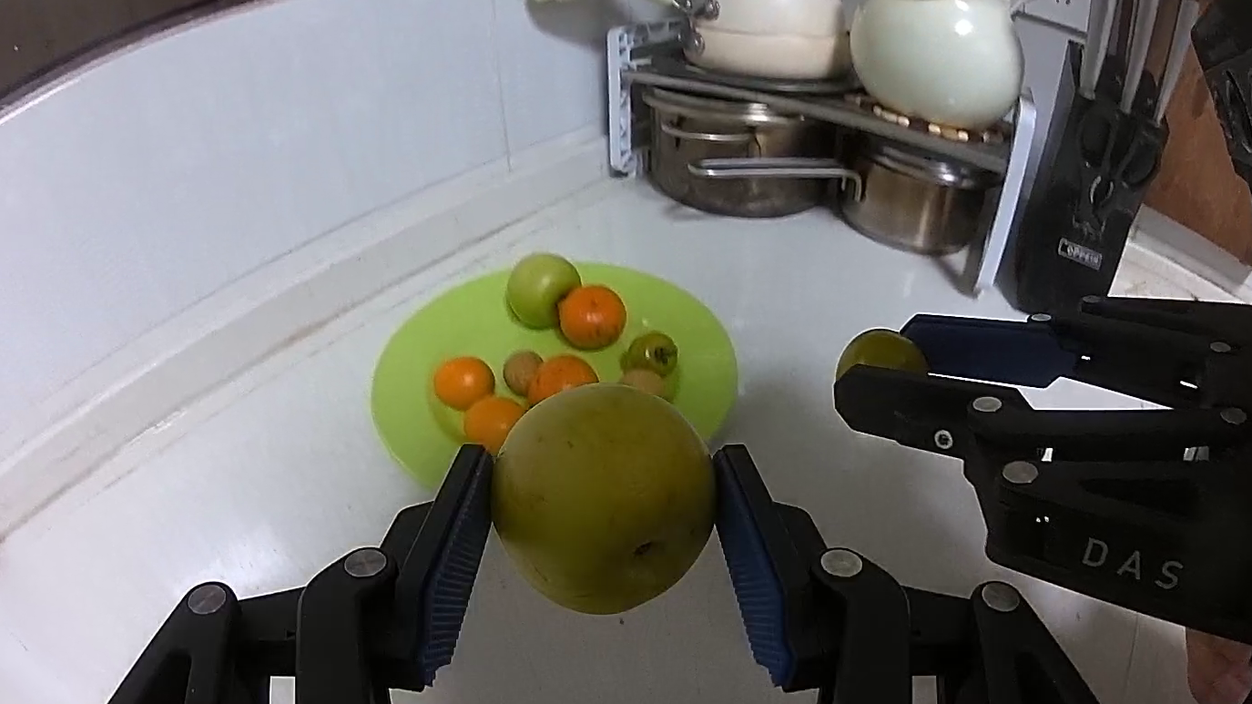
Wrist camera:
Would moving the white kettle rightward in the camera view bring it horizontally closer to the large yellow-green fruit near column 605, row 478?
Answer: No.
Assuming identical actual sizes, which would cover fewer pixels: the white kettle or the large yellow-green fruit near column 605, row 478?
Answer: The white kettle.
Consider two statements: the white kettle is to the right of the large yellow-green fruit near column 605, row 478, and the white kettle is to the left of the large yellow-green fruit near column 605, row 478. Which statement fails, the second claim or the first claim?
Answer: The second claim.
If y increases upward from the bottom of the image, is the y of the large yellow-green fruit near column 605, row 478 minus the y of the white kettle negative or positive?
Answer: Negative.
Scanning upward from the bottom edge of the image, which of the large yellow-green fruit near column 605, row 478 or the white kettle do you hit last?
Answer: The white kettle.
